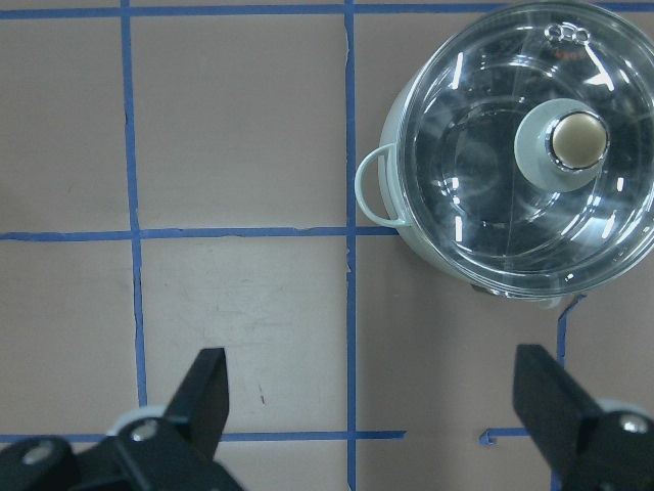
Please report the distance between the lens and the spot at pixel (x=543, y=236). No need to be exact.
Roughly 46 cm.
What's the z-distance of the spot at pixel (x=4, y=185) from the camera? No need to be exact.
That's 52 cm.
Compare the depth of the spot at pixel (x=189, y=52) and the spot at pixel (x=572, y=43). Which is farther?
The spot at pixel (x=189, y=52) is farther.
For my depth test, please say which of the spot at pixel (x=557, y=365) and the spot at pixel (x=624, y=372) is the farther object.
The spot at pixel (x=624, y=372) is the farther one.
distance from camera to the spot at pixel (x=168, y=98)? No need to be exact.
It's roughly 52 cm from the lens.
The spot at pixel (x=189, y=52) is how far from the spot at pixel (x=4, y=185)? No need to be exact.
Around 25 cm, point to point.
